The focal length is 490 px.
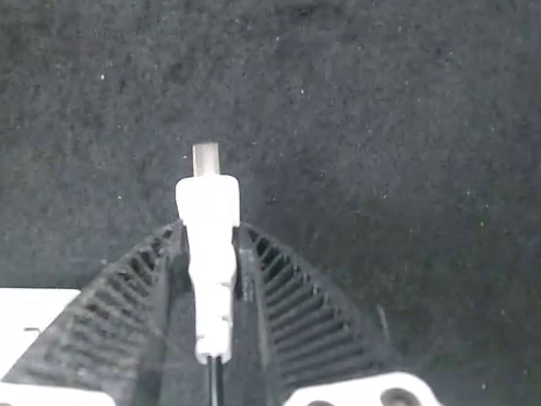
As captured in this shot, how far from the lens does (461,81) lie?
0.518 feet

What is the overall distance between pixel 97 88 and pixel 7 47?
0.03m

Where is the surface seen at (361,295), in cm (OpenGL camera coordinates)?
(2.8, -2.8, -15.7)

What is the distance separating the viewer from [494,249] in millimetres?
158

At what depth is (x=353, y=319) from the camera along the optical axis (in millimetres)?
96

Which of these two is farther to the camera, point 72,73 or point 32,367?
point 72,73

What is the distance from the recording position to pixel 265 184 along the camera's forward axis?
15.6 centimetres

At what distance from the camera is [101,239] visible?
15.5 centimetres

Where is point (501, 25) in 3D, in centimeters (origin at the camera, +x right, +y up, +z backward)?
(7.3, 5.6, -15.8)

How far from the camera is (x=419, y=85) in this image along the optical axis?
15.8 cm

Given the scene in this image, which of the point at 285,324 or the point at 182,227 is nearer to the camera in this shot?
the point at 285,324

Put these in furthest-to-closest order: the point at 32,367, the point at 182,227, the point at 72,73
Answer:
1. the point at 72,73
2. the point at 182,227
3. the point at 32,367

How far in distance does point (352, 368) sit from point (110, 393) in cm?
4.0

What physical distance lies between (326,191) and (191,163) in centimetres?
4.4

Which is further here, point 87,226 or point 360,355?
point 87,226

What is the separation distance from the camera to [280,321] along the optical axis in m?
0.10

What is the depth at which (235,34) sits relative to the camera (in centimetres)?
15.6

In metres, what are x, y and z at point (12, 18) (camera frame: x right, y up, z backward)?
(-0.084, 0.060, -0.154)

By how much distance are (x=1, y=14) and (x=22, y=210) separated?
0.211 feet

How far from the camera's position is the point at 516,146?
158mm

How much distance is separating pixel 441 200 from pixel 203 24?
9.3 centimetres

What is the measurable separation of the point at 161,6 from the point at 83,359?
115mm

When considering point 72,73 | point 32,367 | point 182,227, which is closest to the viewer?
point 32,367
